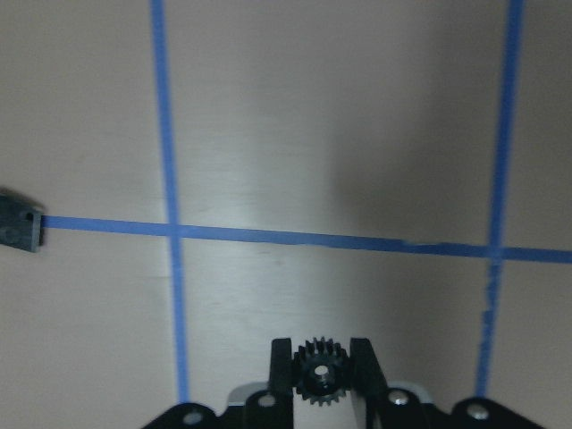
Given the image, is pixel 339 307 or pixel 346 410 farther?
pixel 339 307

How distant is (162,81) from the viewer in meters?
0.293

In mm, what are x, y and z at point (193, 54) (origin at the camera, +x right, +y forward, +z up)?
(-66, 287, 112)

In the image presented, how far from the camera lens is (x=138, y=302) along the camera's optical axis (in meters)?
0.333

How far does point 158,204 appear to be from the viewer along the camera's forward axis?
313 mm

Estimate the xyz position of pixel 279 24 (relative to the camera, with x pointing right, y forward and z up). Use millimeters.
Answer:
(-6, 278, 128)

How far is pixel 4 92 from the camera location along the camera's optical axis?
30.5cm

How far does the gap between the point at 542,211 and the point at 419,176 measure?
0.290ft

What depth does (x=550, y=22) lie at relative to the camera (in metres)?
0.262

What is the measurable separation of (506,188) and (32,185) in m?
0.350

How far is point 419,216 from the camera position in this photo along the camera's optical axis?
297 millimetres

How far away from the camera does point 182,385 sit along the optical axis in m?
0.347

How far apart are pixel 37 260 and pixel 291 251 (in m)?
0.206

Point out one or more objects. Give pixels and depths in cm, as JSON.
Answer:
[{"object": "small black toothed bearing gear", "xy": [321, 375], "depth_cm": 13.5}]

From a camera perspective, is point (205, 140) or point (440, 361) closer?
point (205, 140)

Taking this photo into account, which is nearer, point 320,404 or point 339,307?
point 320,404

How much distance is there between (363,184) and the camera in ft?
0.971

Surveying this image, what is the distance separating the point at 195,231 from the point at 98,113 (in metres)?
0.110
